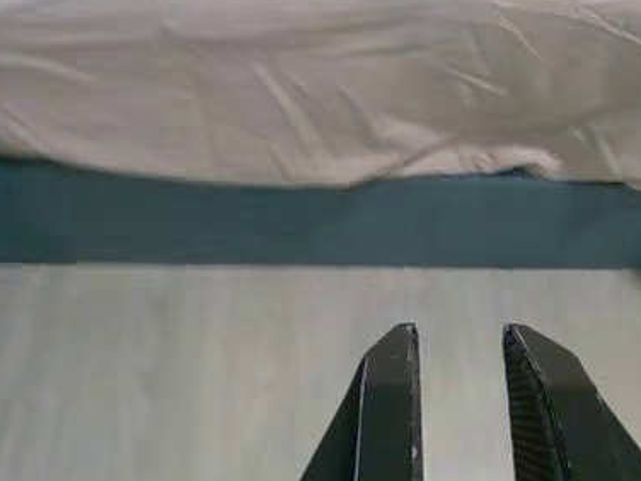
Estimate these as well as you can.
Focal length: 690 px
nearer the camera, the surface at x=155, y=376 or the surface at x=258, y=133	The surface at x=258, y=133.
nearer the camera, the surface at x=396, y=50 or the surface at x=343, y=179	The surface at x=396, y=50.
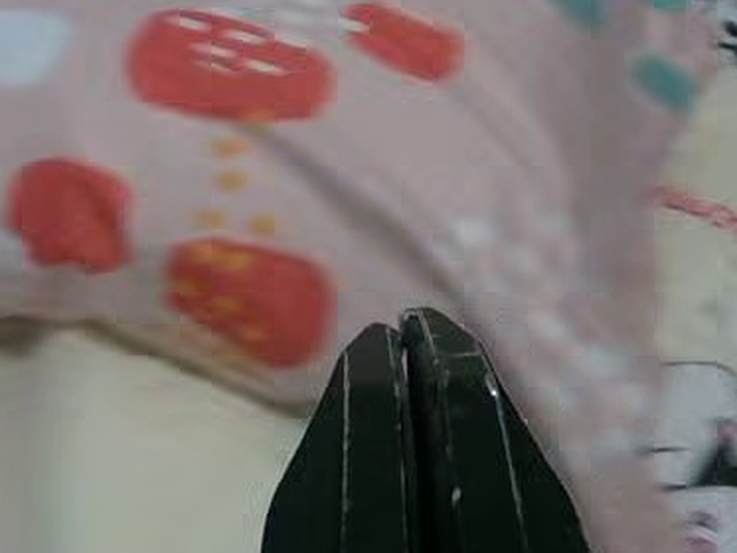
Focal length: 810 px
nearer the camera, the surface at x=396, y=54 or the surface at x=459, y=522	The surface at x=459, y=522.
